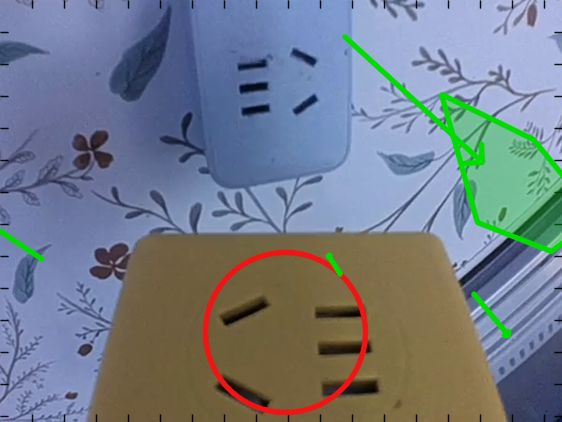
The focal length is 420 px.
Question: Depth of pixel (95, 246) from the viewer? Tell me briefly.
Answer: Somewhere near 14.7cm.

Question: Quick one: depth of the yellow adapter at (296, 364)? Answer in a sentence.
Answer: The camera is 5.4cm from the yellow adapter at (296, 364).

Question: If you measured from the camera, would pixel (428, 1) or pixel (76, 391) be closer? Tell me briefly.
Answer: Pixel (428, 1), by the look of it.

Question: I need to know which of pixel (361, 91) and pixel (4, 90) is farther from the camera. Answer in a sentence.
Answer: The farther one is pixel (361, 91).

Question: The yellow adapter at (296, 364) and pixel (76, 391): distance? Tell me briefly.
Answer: 17.7cm or so.

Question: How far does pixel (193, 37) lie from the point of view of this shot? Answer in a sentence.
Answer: Pixel (193, 37) sits about 9.8cm away.

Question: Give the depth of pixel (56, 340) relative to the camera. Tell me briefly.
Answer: Roughly 16.2cm.

